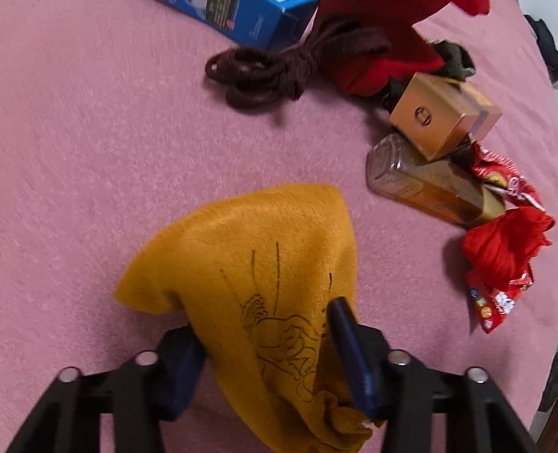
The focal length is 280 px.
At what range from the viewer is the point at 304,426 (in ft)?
0.312

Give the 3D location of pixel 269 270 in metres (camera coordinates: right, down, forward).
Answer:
(-0.003, 0.014, 0.091)

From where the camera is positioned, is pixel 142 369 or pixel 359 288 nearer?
pixel 142 369

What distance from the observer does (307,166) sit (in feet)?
0.483

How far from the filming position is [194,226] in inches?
3.58

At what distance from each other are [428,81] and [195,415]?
8.09 inches

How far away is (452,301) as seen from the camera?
15.9cm

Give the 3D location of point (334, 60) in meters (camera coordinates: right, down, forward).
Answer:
(0.031, -0.094, 0.135)

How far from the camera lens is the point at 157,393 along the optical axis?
0.063 metres

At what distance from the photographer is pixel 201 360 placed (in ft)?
0.296

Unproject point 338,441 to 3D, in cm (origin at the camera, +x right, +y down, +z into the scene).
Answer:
(2.5, 8.9, 8.8)

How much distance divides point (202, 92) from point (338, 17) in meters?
0.094

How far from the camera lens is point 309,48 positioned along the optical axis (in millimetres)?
132

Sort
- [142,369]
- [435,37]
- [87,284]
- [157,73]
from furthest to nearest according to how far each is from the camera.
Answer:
[435,37] → [157,73] → [87,284] → [142,369]

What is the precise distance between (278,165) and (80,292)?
120 millimetres

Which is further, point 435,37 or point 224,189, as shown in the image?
point 435,37

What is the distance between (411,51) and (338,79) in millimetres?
51

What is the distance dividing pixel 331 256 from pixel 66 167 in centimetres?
13.9

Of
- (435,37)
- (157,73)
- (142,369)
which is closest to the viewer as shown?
(142,369)

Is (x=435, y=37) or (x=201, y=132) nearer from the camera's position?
(x=201, y=132)

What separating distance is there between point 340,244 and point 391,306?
0.245 ft

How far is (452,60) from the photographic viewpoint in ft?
0.454

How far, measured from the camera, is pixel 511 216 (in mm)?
129
